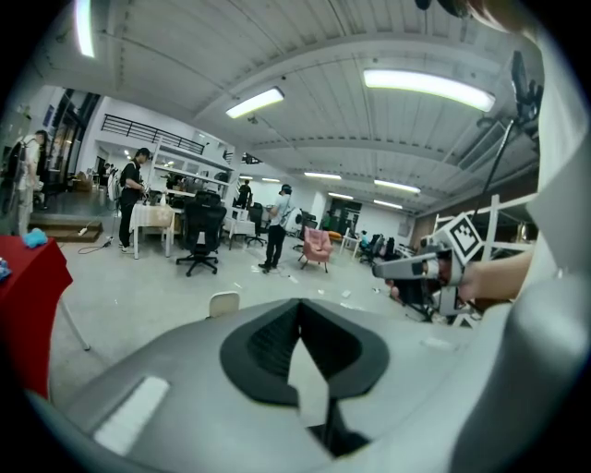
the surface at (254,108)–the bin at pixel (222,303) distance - 244 centimeters.
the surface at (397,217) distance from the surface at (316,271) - 444 centimeters.
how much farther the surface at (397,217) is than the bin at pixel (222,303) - 431 centimeters.
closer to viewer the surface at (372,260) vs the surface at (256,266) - The surface at (256,266).
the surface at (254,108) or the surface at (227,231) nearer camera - The surface at (254,108).
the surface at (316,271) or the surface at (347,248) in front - The surface at (316,271).
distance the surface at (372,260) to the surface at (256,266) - 448 centimeters.
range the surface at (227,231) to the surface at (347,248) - 496 centimeters.
